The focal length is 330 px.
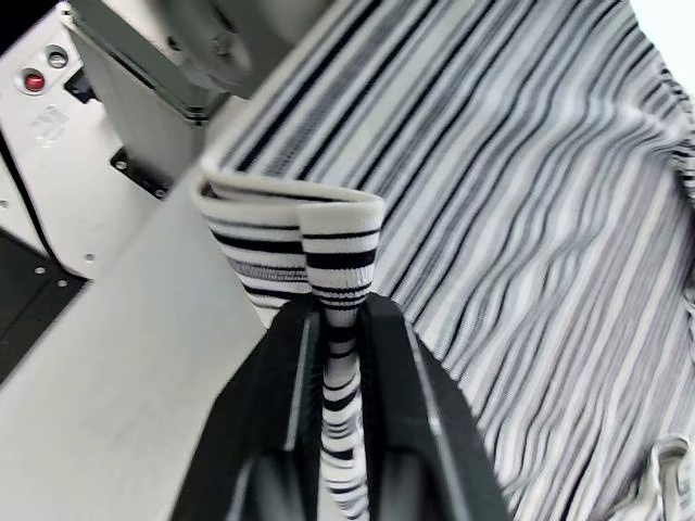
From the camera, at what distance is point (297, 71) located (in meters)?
0.119

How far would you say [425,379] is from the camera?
0.062m

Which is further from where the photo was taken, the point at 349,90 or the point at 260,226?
the point at 349,90

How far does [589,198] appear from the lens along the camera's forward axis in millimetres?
207

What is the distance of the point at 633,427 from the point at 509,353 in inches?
5.03

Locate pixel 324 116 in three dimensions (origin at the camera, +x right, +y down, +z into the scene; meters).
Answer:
(-0.008, -0.061, 0.123)

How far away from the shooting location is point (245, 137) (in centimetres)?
10.8

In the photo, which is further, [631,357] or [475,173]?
[631,357]

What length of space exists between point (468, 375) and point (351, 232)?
0.134m

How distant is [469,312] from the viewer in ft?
0.573

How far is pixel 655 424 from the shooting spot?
0.760ft

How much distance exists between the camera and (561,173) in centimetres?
19.5

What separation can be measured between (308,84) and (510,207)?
0.124 m

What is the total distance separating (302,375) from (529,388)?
7.01 inches

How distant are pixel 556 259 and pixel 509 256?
41 mm

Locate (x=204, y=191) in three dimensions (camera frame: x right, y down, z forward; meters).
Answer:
(-0.040, -0.025, 0.094)

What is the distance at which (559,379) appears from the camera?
0.670ft

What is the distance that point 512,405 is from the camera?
0.617ft

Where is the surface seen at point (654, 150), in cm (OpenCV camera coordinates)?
(22.1, -9.3, 23.3)

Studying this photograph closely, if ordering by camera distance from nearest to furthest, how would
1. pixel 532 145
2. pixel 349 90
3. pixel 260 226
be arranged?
pixel 260 226, pixel 349 90, pixel 532 145

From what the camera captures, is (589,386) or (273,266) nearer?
(273,266)

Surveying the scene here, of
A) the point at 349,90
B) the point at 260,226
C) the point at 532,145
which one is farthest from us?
the point at 532,145

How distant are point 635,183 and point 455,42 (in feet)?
0.566
